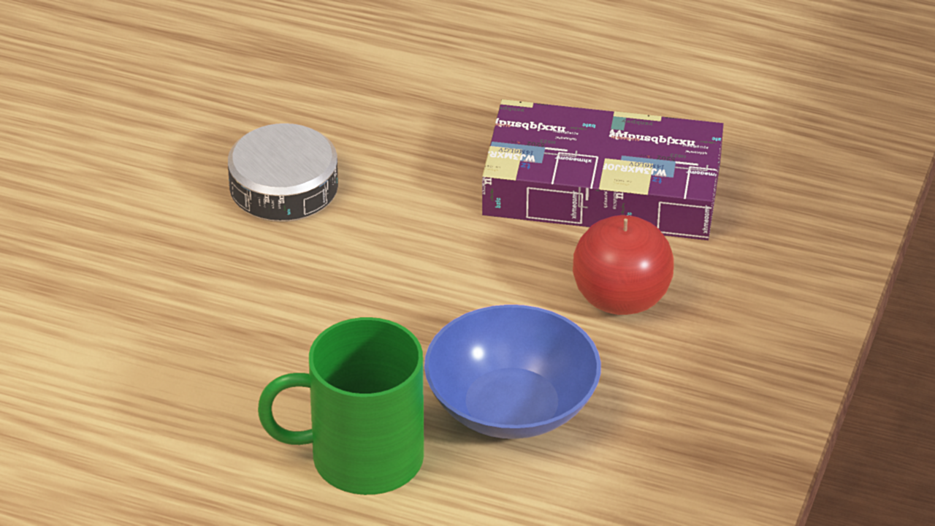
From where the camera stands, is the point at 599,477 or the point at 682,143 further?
the point at 682,143

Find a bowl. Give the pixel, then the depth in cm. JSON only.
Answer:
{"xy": [512, 370], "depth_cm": 207.0}

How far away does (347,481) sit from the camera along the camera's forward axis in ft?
6.488

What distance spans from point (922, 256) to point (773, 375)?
105.6cm

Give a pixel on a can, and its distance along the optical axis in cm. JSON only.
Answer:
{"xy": [283, 172], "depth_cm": 218.5}

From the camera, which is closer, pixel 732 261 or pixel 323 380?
pixel 323 380

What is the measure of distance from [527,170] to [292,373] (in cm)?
31.7

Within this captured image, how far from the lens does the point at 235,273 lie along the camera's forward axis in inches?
84.72

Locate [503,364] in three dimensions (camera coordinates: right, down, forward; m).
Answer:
(0.026, 0.074, 2.071)

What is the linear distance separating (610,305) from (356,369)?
20.6 centimetres

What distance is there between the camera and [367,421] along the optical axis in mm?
1934

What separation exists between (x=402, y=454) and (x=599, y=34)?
21.25 inches

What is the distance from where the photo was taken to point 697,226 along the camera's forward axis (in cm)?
217.3

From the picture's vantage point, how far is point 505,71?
2335 mm

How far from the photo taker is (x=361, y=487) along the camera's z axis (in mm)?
1978

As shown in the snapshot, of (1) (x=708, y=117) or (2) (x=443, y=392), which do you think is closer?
(2) (x=443, y=392)

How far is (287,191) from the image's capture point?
217.2 centimetres

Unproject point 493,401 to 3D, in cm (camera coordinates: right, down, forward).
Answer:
(1.9, 10.0, 204.6)

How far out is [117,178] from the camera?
2.233 metres
